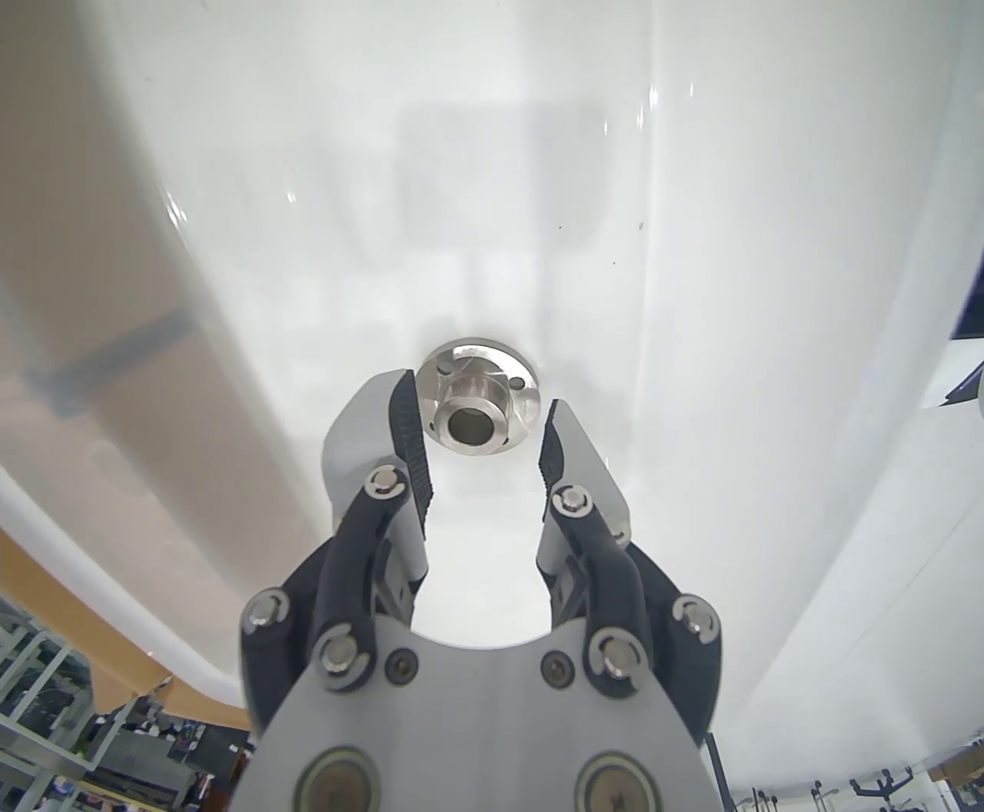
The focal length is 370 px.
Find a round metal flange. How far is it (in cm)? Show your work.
Location: (477, 387)
Endpoints: (471, 338), (486, 454)
Size in pixels = √((486 − 471)² + (454 − 338)²) = 117 px
True size ≈ 4.6 cm
Distance = focal length × true size ÷ size in pixels = 370 × 4.6 ÷ 117 = 14.5 cm
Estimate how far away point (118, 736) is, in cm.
255.7
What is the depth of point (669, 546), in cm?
21.3
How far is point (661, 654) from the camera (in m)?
0.068
